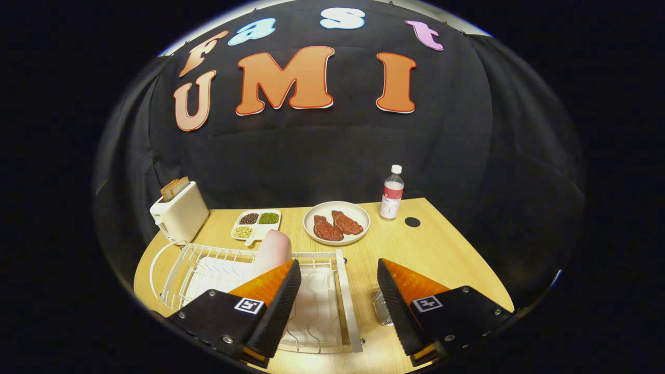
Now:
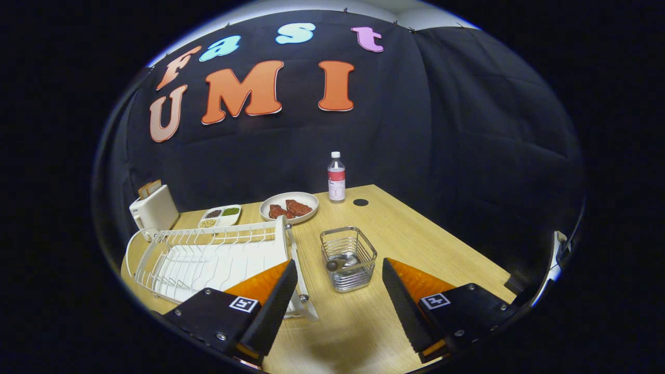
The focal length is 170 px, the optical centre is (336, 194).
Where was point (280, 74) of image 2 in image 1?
[331, 62]
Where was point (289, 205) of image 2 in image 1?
[336, 219]
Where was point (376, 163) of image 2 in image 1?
[430, 174]
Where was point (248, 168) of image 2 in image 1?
[290, 169]
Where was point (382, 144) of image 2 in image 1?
[439, 154]
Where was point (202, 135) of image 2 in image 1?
[237, 127]
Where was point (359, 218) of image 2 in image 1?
[410, 243]
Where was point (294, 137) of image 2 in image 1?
[347, 138]
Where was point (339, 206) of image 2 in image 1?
[390, 225]
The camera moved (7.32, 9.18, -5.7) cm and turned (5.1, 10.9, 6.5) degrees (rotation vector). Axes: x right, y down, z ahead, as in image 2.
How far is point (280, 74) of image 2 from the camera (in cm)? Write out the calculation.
Same point in image 1: (331, 62)
Lens distortion: too large to triangulate
Depth ~ 48.2 cm
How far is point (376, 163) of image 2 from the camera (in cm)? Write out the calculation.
Same point in image 1: (430, 174)
Lens distortion: too large to triangulate
Depth ~ 77.3 cm
